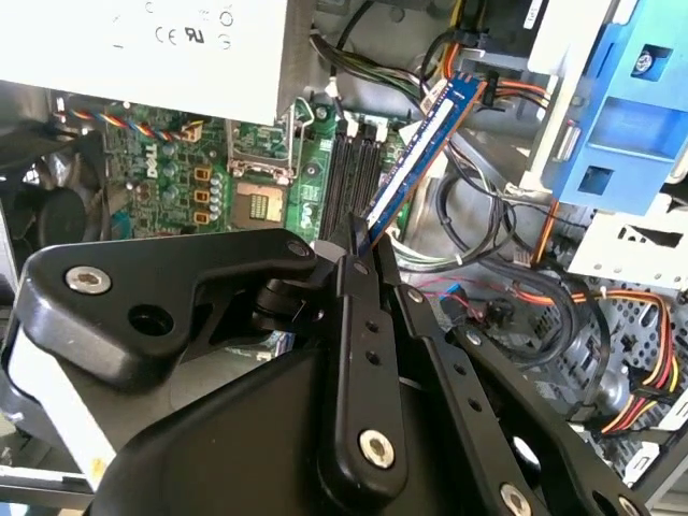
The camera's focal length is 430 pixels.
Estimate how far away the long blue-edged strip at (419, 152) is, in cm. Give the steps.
Physical size ≈ 5.9 cm
Opposite edges: (368, 226), (472, 77)
Size in pixels = √((472 − 368)² + (226 − 77)²) = 182 px
Distance = focal length × physical size / size in pixels = 430 × 5.9 / 182 = 13.9 cm
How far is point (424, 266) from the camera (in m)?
0.335
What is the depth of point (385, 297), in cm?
12.6
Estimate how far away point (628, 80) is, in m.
0.153
